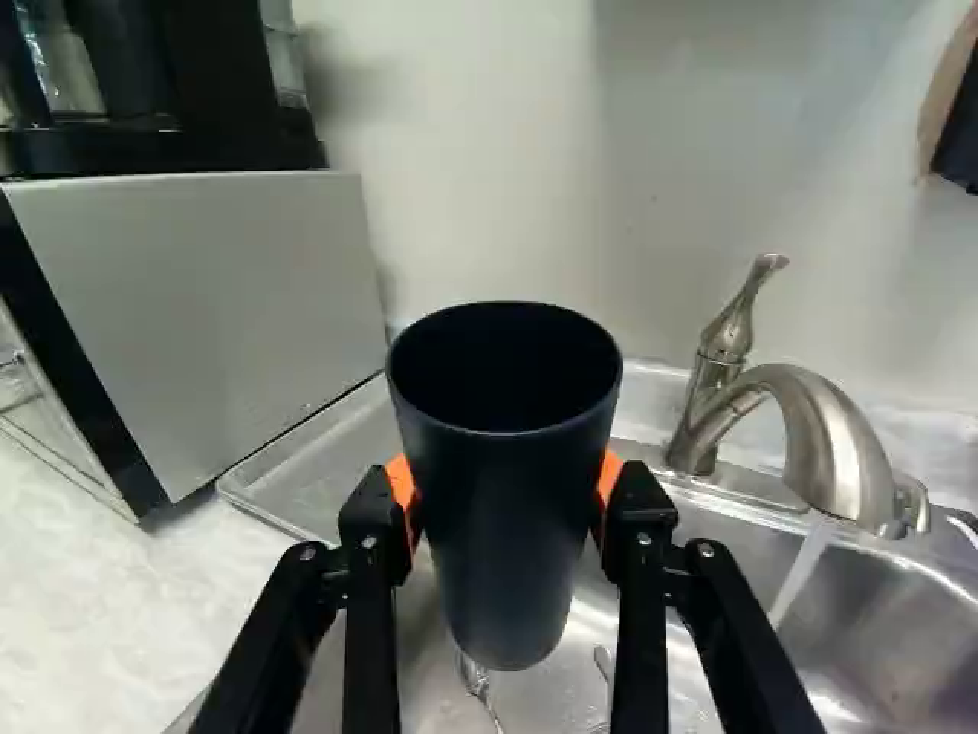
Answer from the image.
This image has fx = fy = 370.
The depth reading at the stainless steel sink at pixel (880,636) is 36.2 centimetres.
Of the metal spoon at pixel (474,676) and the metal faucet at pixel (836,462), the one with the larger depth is the metal spoon.
